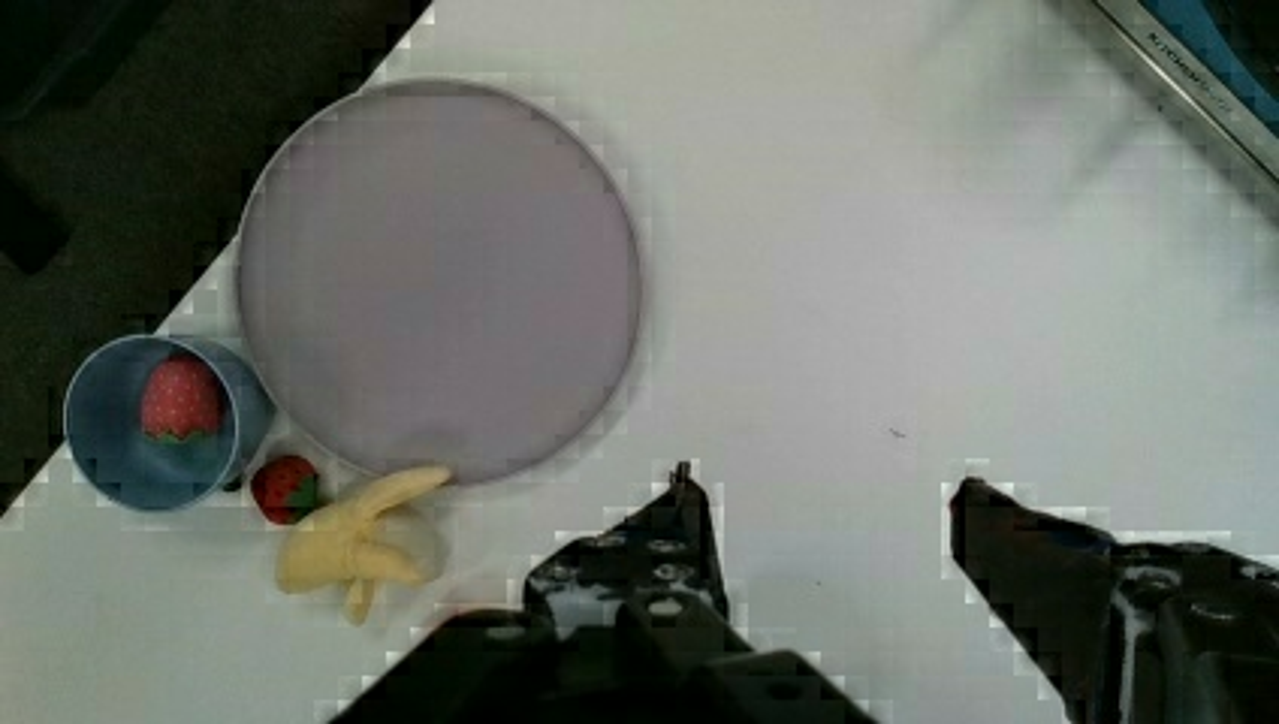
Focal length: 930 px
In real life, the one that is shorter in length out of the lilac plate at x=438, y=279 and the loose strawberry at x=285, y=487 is the loose strawberry.
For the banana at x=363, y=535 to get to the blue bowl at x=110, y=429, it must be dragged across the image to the left.
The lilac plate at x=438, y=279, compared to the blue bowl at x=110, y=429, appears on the right side in the image.
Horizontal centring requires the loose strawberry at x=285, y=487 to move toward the right.
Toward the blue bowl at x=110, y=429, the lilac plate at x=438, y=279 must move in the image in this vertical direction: down.
